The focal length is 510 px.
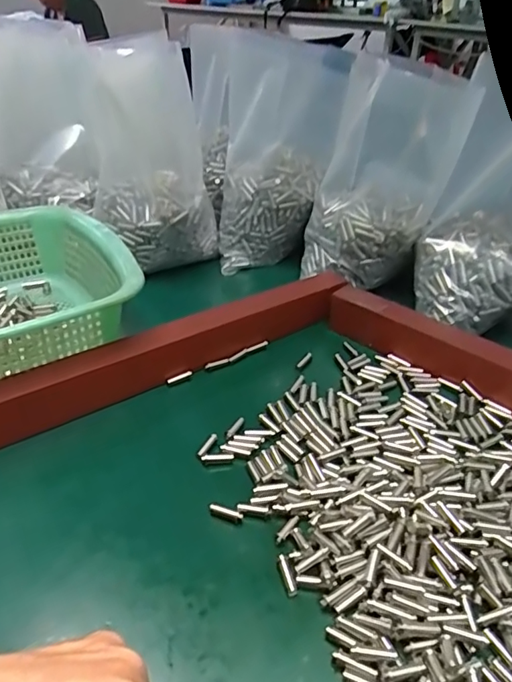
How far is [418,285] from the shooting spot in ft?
1.54

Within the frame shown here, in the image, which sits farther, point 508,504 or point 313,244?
point 313,244

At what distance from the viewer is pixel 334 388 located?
0.40m

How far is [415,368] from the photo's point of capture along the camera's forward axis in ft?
1.38

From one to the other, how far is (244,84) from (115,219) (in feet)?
0.63

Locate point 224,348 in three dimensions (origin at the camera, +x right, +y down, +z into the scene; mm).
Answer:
(-27, 6, 427)

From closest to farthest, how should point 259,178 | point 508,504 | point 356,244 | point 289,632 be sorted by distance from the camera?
1. point 289,632
2. point 508,504
3. point 356,244
4. point 259,178

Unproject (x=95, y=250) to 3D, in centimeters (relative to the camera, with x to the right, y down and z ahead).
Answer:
(-14.7, -8.3, 46.4)

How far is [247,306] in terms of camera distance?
1.420 ft

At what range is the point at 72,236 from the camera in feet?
1.62

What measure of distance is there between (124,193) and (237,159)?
12.7 cm

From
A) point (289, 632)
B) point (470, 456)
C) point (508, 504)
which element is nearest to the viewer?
point (289, 632)

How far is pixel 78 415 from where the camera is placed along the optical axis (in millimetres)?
374

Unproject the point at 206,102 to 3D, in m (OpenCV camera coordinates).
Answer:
(-0.058, -0.282, 0.600)

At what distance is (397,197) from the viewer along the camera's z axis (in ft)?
1.63

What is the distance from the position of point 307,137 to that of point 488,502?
391 millimetres

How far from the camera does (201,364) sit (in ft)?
1.38

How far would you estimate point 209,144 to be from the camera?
60.3 cm

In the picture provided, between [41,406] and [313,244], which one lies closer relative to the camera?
[41,406]

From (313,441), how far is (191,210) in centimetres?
28.9

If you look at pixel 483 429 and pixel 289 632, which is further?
pixel 483 429

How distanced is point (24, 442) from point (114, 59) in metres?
0.36

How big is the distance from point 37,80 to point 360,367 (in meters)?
0.46
